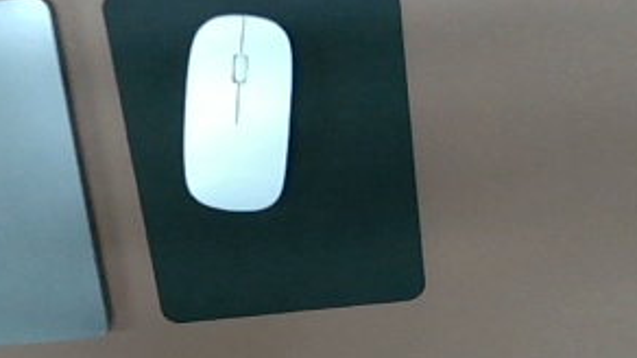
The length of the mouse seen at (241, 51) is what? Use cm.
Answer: 10.9 cm
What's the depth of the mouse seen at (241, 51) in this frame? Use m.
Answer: 0.458 m
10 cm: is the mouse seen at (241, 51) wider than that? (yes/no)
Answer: no
